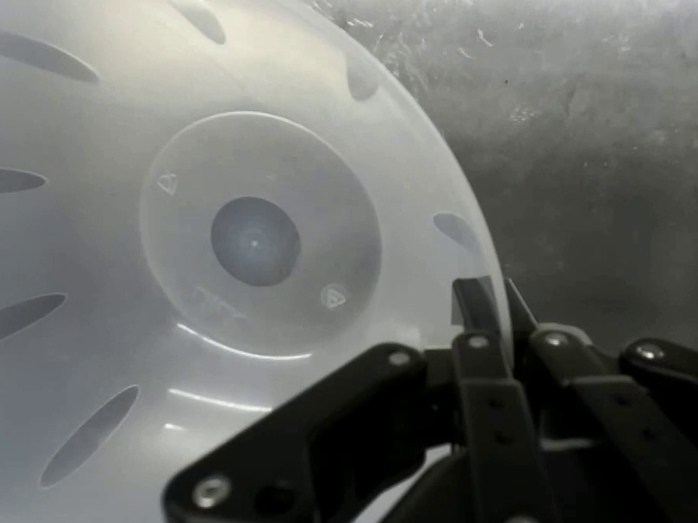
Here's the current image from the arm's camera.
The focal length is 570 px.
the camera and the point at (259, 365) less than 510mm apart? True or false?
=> True
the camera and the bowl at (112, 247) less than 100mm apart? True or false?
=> False
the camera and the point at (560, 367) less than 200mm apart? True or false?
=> True
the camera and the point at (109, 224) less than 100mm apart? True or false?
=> False
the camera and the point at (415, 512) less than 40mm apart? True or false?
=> False
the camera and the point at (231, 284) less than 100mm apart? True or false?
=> False
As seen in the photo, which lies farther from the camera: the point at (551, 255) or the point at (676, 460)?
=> The point at (551, 255)
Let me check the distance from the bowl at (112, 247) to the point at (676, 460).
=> 217mm
